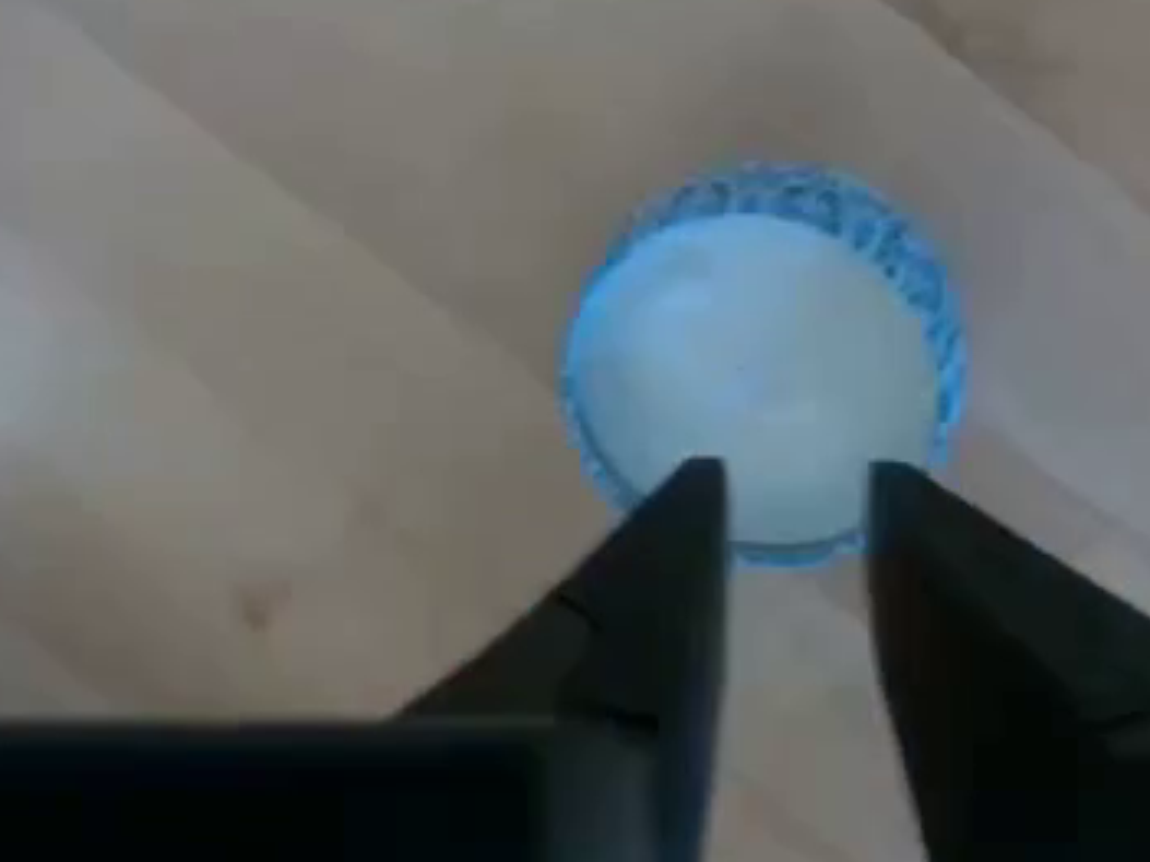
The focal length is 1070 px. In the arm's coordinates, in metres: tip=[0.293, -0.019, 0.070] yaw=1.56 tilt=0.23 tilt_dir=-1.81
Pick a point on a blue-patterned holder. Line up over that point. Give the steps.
Blue-patterned holder: at (801, 195)
Going straight down, the gripper lands at: (857, 346)
Gap right in the image ≈ -0.009 m
Gap up in the image ≈ 0.022 m
Image right, in the arm's axes = (cos(yaw), sin(yaw)) = (cos(1.56), sin(1.56)) = (0.011, 1.000)
Image up, in the arm's axes = (-sin(yaw), cos(yaw)) = (-1.000, 0.011)
Move = gap right × image right + gap up × image up = -0.009 × (0.011, 1.000) + 0.022 × (-1.000, 0.011) = (-0.022, -0.009) m
Goal = tip + move = (0.293, -0.019) + (-0.022, -0.009) = (0.271, -0.028) m
Distance to move = √((-0.022)² + (-0.009)²) = 0.024 m
Lined up to begin with (within 0.02 m)? 0.024 ≥ 0.02, so no
